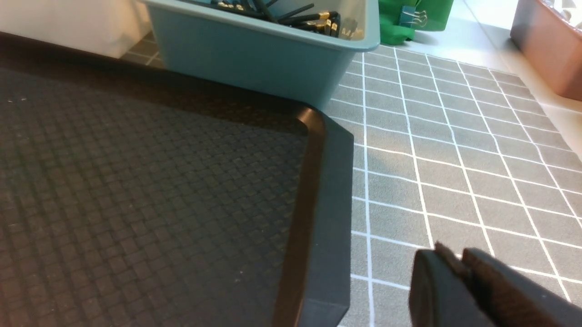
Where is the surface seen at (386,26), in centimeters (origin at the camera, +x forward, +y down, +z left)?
(62.5, -21.9, -13.1)

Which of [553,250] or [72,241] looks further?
[553,250]

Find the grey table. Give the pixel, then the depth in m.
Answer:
(454,150), 0.433 m

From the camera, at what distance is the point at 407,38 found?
664mm

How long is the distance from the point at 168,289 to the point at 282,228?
0.089 metres

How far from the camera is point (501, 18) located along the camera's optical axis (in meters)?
0.898

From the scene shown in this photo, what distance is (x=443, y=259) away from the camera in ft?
0.334

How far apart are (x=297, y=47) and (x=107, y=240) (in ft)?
0.725

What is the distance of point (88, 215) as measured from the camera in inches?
10.79

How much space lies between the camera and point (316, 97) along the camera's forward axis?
16.40 inches

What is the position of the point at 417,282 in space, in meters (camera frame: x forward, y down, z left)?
(0.101, 0.027, -0.029)

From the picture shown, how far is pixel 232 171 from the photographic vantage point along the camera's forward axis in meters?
0.336

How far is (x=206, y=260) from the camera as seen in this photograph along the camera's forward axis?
0.264m

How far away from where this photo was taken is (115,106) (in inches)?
14.80

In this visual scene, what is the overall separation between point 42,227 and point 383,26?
1.743 ft

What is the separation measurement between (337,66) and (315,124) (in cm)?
5.7

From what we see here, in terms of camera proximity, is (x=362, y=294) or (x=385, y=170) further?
(x=385, y=170)

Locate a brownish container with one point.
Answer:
(550, 41)

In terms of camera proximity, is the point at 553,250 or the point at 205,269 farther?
the point at 553,250
